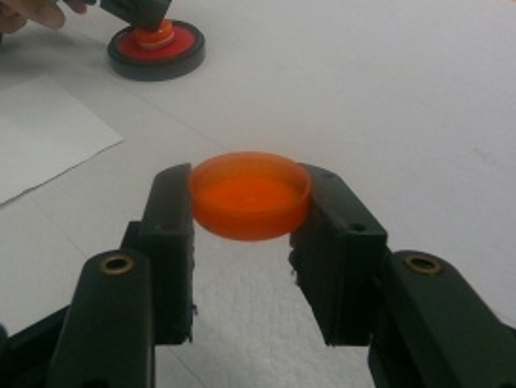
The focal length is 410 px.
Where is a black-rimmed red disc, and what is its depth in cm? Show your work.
Location: (165, 63)
Opposite edges: (111, 58), (203, 46)
Size in pixels = sqrt((203 - 111)^2 + (58 - 46)^2) = 93 px
Actual size ≈ 6.3 cm
Depth = focal length * actual size / size in pixels = 410 * 6.3 / 93 = 27.8 cm
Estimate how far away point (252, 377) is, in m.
0.136
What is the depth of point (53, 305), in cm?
15.9
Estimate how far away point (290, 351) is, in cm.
14.1
